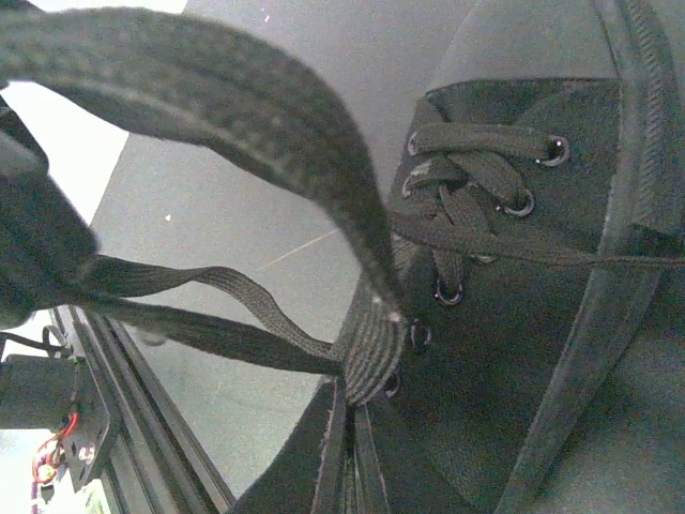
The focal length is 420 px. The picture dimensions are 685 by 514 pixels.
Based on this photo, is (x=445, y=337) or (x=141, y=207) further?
(x=141, y=207)

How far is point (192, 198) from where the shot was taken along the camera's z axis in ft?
1.203

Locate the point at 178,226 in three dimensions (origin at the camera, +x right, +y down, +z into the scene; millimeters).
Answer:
(-142, -28, 371)

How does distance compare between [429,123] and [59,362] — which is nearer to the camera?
[429,123]

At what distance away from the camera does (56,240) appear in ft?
0.148

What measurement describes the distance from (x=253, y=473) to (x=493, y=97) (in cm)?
20.6

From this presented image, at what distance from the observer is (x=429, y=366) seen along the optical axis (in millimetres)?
116

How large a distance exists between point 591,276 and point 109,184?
606 mm

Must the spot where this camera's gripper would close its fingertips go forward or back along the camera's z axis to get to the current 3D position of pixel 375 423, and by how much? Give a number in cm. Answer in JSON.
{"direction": "back", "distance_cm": 2.2}

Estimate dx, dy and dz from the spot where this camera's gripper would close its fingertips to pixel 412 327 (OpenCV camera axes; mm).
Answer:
(18, -14, 23)

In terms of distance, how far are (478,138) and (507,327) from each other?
0.056 metres

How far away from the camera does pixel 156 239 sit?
397 mm

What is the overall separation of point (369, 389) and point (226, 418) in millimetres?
185

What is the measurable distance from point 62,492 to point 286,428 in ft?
0.930

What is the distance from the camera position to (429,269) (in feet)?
0.388

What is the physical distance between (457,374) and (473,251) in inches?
1.34

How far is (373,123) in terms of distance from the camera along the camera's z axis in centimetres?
23.3

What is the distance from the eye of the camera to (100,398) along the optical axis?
0.345 meters

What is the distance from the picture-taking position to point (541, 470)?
118mm

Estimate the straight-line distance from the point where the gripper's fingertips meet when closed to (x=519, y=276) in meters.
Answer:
0.058

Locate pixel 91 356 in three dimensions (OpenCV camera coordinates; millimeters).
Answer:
(-236, 93, 397)

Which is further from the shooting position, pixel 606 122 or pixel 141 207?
pixel 141 207

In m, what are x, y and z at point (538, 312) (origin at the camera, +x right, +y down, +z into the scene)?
(0.054, 0.014, 0.112)

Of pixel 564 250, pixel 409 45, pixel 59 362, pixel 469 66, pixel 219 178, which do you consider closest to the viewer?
pixel 564 250

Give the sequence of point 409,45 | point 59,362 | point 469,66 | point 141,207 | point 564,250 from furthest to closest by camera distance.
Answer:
1. point 141,207
2. point 59,362
3. point 409,45
4. point 469,66
5. point 564,250

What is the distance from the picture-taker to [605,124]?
0.112 m

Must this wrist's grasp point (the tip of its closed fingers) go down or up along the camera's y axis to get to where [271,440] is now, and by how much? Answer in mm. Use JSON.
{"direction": "down", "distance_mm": 60}
